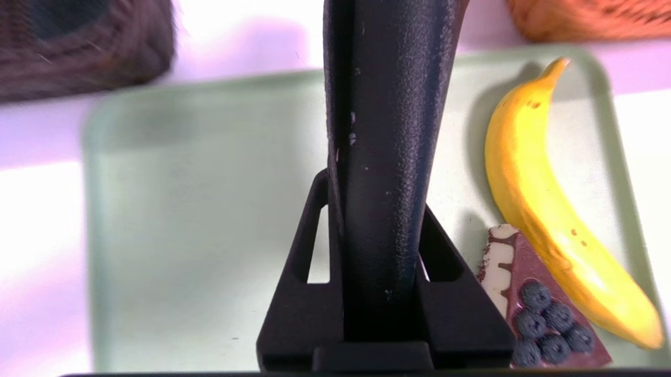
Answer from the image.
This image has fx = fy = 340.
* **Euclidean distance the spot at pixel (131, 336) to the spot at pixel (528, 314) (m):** 0.256
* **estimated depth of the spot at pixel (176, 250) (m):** 0.240
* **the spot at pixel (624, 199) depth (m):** 0.248
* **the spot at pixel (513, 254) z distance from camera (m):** 0.204
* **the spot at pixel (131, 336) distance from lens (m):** 0.231
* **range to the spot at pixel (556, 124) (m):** 0.255
